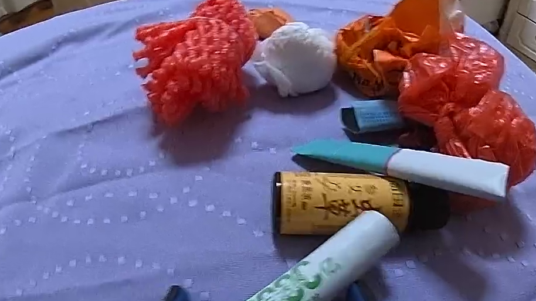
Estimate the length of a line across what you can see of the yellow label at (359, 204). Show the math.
Physical size ≈ 4.8 cm
Edge pixels: (280, 203), (409, 205)
Size in the image = sqrt((409 - 280)^2 + (205 - 203)^2) = 129 px
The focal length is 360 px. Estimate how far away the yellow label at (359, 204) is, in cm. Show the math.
Depth = focal length * physical size / size in the image = 360 * 4.8 / 129 = 13.4 cm
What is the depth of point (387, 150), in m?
0.135
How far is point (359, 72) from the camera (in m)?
0.193
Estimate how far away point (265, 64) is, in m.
0.177
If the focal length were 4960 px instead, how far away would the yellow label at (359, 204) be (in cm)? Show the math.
Depth = focal length * physical size / size in the image = 4960 * 4.8 / 129 = 184.6 cm
